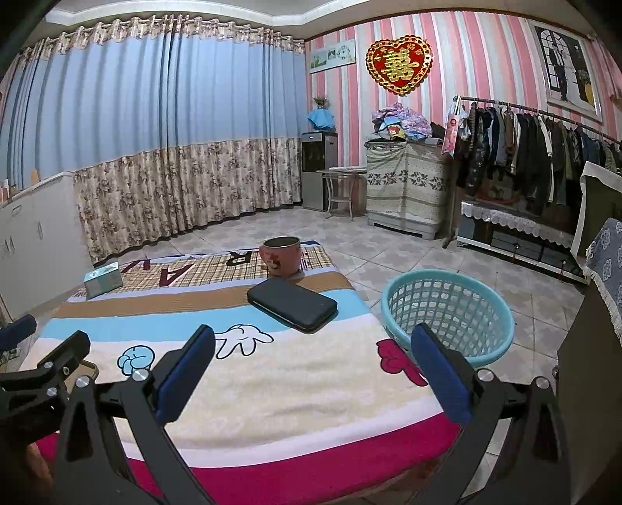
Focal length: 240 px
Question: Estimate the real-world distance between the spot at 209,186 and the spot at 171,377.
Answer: about 2.712 metres

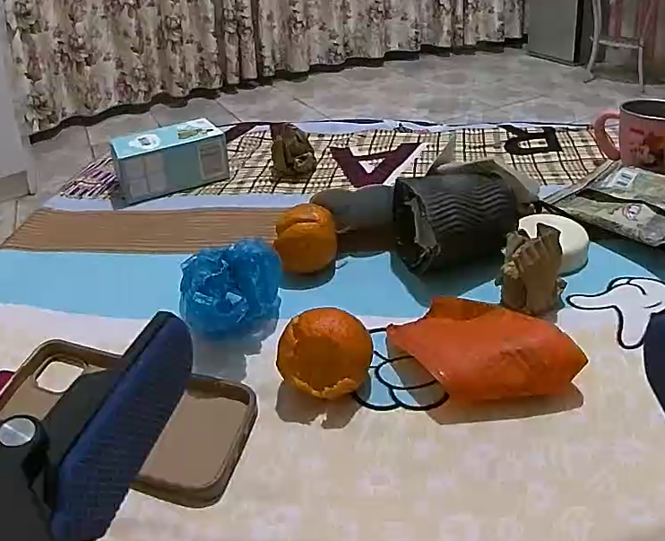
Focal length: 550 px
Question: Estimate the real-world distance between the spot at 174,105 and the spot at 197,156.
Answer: about 2.018 metres

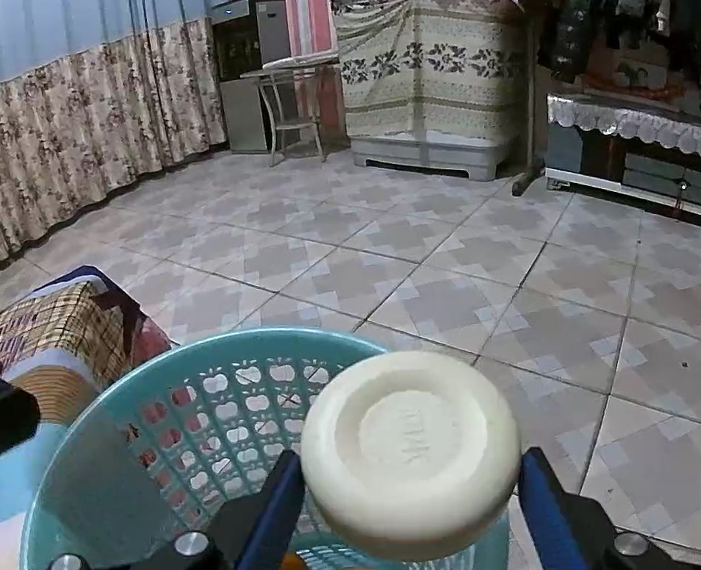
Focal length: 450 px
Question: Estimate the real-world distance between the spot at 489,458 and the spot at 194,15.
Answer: about 3.148 metres

